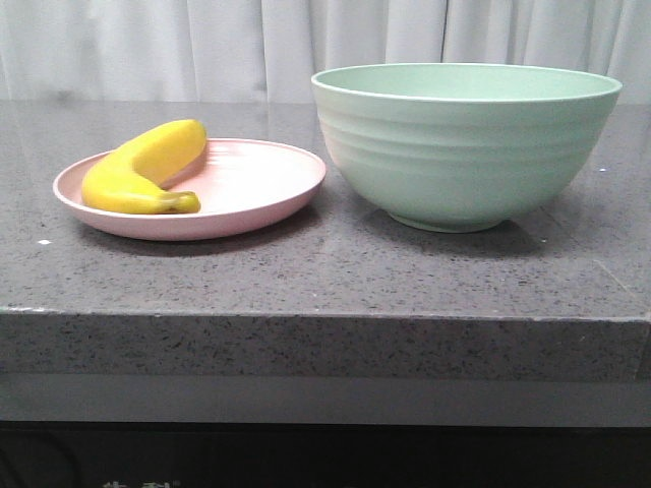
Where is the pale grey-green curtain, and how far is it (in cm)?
(611, 38), 81.4 cm
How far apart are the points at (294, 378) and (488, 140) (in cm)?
17.2
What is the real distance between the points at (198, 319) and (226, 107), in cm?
65.5
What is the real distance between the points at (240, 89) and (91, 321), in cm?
64.6
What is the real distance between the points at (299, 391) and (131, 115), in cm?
71.2
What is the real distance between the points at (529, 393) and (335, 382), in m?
0.114
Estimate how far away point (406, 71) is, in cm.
43.0
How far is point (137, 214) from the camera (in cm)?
29.7
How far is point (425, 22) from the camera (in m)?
0.779
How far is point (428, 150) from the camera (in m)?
0.272
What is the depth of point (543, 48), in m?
0.787
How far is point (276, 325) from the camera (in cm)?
25.5
